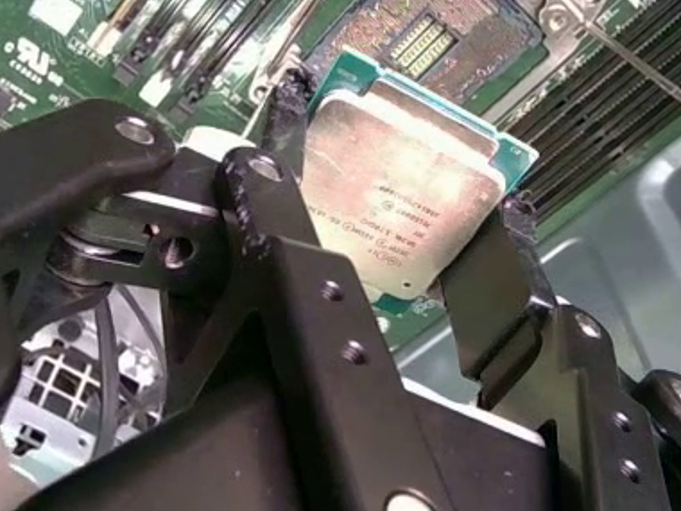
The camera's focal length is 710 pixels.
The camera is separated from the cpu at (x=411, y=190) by 5.6 in.
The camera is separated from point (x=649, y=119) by 9.4 in.
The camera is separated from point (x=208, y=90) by 9.1 in.
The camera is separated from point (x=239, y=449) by 2.8 in.
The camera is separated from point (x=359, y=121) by 5.4 in.
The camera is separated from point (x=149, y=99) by 8.6 in.
